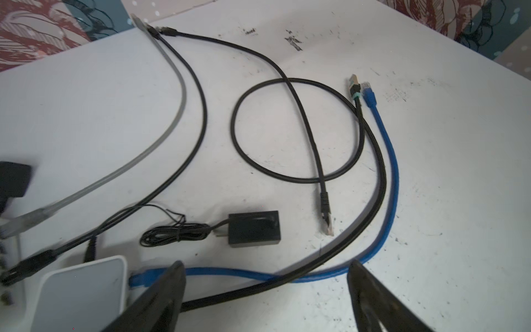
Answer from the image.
- the gold-tipped black plug @ (354, 86) in-plane TCP correction: 5.7 in to the right / 2.2 in up.
- the blue plug @ (369, 92) from gripper fingertips: 11.9 in.
- gripper advance needed to reach the gold-tipped black plug @ (354, 86): 9.7 in.
- TCP approach distance the black power adapter @ (254, 228): 2.6 in.
- sideways alignment to the black power adapter @ (254, 228): 0.3 in to the left.
